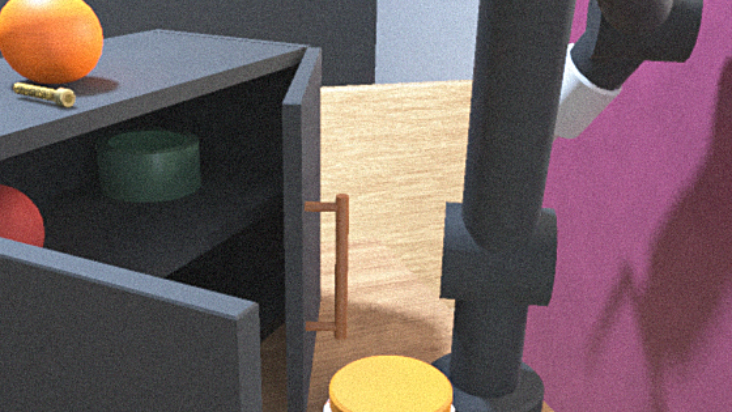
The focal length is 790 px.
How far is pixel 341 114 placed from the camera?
202.2 centimetres

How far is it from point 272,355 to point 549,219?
329mm

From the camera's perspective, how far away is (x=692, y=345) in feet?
2.907

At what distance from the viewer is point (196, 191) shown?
811 millimetres

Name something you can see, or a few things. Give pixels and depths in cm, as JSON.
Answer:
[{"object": "bolt", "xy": [55, 97], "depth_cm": 54.7}]

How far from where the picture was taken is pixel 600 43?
0.749 meters

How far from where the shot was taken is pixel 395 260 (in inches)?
40.71

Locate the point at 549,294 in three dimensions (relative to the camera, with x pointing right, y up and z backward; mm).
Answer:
(148, -72, -634)

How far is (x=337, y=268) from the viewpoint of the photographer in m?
0.657

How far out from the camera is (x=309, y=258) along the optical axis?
0.703 metres

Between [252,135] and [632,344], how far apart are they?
0.535m

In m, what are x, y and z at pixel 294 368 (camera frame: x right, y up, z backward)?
(-0.060, -0.136, -0.662)

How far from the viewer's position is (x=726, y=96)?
0.810m

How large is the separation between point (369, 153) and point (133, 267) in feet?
4.832
